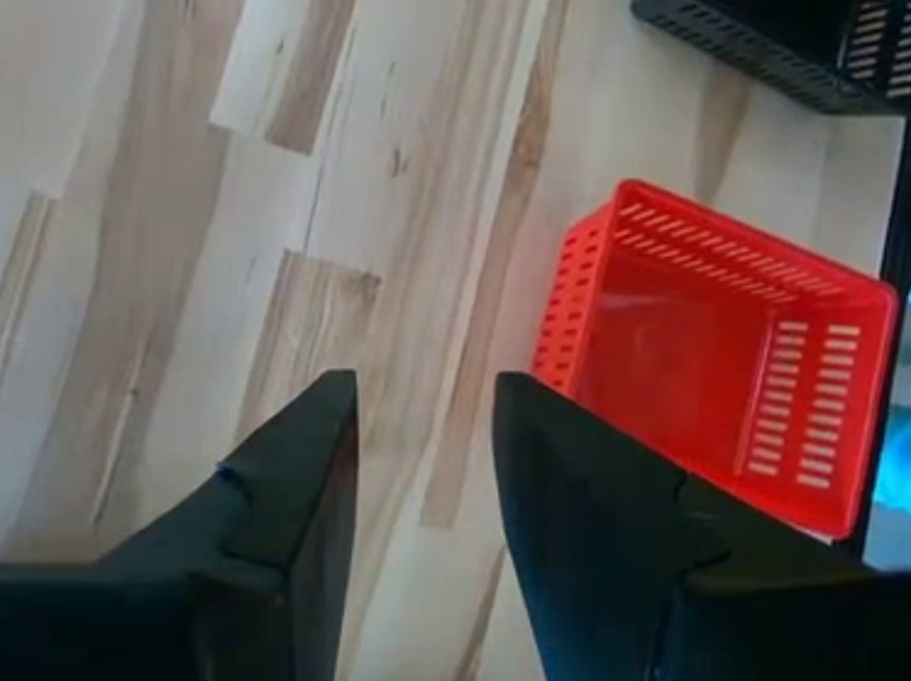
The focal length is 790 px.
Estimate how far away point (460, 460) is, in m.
0.348
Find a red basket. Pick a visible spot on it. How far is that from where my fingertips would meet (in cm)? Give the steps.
Where the fingertips would meet: pixel (440, 411), depth: about 11.0 cm
Red basket: pixel (716, 335), depth: about 38.8 cm
Forward = object depth - fingertip depth = 38.8 - 11.0 = 27.8 cm
Right of the fingertips: about 16.2 cm
Down from the fingertips: about 1.2 cm
Total distance = sqrt(forward^2 + right^2 + down^2) = sqrt(27.8^2 + 16.2^2 + 1.2^2) = 32.2 cm
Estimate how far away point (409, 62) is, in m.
0.352
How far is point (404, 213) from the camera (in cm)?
34.6
